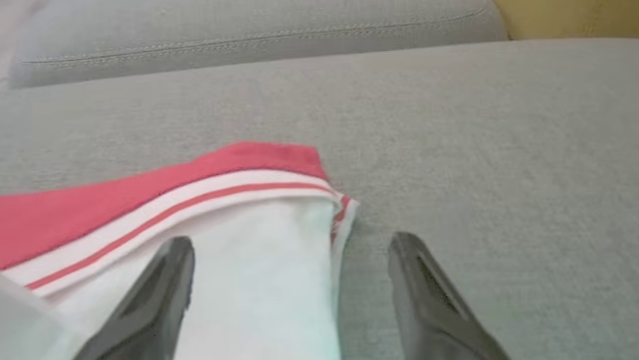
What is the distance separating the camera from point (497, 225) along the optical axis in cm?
19.5

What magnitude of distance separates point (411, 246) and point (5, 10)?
6.897ft

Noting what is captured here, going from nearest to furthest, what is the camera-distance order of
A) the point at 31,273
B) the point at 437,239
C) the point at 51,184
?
the point at 31,273 → the point at 437,239 → the point at 51,184

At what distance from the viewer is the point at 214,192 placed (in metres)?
0.168

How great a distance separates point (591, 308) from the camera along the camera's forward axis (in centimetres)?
16.4

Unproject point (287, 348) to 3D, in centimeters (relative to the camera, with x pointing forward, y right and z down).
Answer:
(13.3, -0.9, 4.7)

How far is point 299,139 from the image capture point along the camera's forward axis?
0.245 metres

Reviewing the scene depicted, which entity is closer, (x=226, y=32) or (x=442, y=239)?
(x=442, y=239)

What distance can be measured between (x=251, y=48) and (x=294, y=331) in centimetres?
40.1

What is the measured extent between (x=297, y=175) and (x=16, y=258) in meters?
0.101

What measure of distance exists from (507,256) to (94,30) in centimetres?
47.7

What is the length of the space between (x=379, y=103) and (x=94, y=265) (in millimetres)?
181

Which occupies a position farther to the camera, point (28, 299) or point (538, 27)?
point (538, 27)

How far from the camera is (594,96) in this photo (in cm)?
28.3

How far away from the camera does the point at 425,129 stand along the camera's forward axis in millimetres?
254

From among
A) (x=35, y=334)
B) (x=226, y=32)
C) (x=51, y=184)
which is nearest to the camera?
(x=35, y=334)

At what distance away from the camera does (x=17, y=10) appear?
171.6cm

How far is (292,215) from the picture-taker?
16.5 cm

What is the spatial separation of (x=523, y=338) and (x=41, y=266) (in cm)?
15.7

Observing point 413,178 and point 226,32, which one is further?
point 226,32

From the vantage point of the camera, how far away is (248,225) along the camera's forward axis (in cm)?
16.2

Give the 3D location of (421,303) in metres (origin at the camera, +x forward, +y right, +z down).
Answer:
(0.087, 0.018, 0.022)

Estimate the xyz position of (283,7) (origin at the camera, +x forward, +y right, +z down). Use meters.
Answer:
(0.509, -0.038, -0.177)
